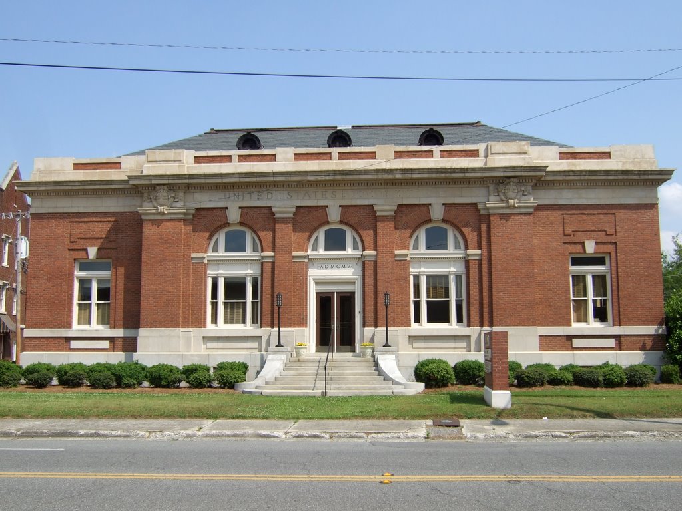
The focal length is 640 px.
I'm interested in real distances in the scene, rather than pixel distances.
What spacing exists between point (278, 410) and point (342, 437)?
11.4ft

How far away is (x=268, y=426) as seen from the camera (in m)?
14.0

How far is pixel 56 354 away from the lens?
2492 cm

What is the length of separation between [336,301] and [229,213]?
5.38 metres

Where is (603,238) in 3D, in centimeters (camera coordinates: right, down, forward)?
(999, -65, 2442)

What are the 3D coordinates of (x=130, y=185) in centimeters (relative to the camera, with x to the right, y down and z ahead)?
(-823, -272, 2508)

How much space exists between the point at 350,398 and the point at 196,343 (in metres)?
8.44

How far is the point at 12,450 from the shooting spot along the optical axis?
37.9 ft

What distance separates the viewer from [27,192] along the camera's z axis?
25703mm

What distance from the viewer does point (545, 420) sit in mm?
14516

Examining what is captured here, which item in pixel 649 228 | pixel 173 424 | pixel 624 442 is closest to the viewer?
pixel 624 442

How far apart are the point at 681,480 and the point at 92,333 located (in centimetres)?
2181

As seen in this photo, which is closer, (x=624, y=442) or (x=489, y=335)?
(x=624, y=442)

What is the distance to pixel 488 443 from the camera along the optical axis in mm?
12398

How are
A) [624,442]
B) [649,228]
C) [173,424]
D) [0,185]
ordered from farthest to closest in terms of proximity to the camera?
[0,185] > [649,228] > [173,424] > [624,442]

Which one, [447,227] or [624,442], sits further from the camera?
[447,227]

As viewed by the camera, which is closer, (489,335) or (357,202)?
(489,335)

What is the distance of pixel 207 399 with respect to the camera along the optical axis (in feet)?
59.8

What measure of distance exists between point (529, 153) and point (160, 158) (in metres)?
14.2

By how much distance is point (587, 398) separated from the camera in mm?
17641

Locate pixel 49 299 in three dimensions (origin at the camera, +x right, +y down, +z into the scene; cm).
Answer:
(-1153, 175, 2542)

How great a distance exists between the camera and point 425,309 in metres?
24.6

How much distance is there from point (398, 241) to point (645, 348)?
9986 millimetres
